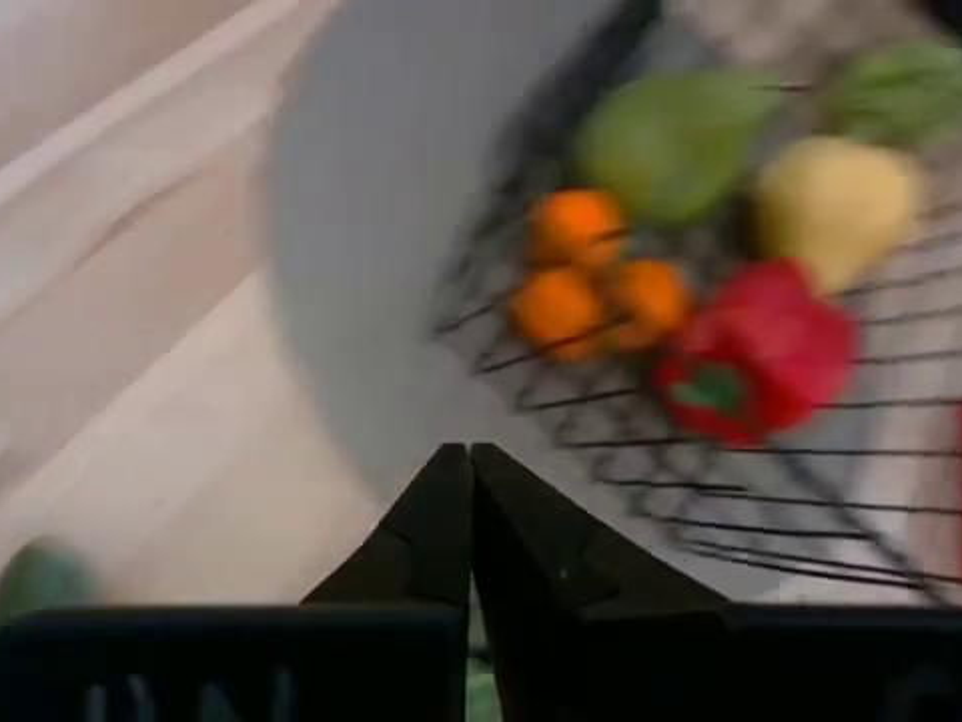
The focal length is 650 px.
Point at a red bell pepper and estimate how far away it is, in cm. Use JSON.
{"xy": [758, 362], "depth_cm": 27.9}
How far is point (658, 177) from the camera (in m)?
0.303
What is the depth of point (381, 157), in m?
0.315
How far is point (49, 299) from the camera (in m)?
0.246
